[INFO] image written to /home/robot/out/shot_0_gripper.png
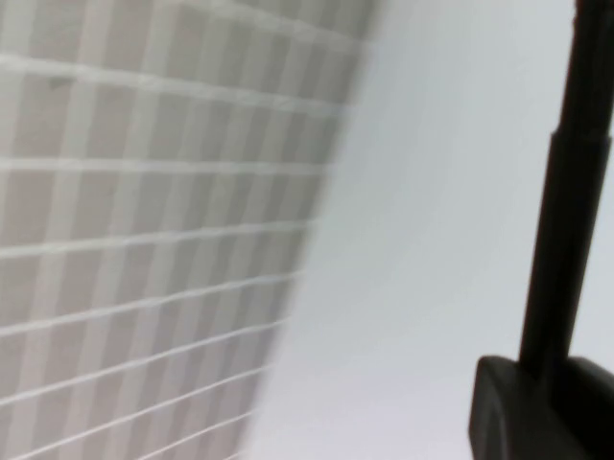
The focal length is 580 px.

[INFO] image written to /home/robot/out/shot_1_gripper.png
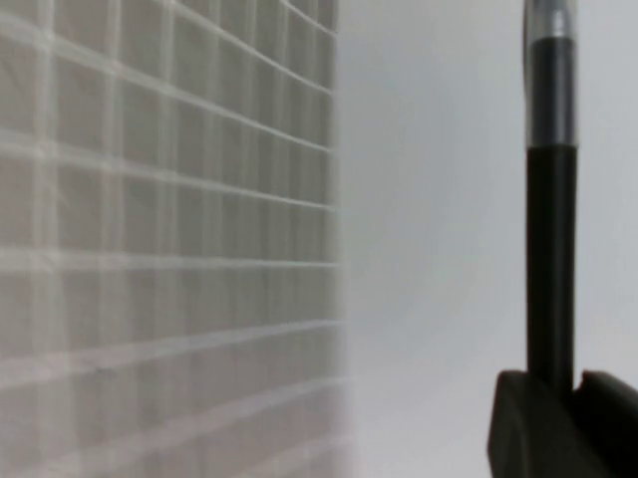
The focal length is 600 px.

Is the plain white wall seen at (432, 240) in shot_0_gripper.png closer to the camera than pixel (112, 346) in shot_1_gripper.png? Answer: No.
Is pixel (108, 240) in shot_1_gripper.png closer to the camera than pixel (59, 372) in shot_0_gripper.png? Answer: Yes.
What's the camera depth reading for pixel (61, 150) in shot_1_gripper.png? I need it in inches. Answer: Around 11.1 inches.
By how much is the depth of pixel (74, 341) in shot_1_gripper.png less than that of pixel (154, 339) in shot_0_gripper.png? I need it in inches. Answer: 5.4 inches.
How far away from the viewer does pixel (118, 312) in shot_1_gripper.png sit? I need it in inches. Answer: Around 12.1 inches.
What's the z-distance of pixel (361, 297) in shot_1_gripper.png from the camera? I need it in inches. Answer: Around 18.2 inches.
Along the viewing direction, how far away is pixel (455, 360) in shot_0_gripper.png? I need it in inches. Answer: Around 16.5 inches.
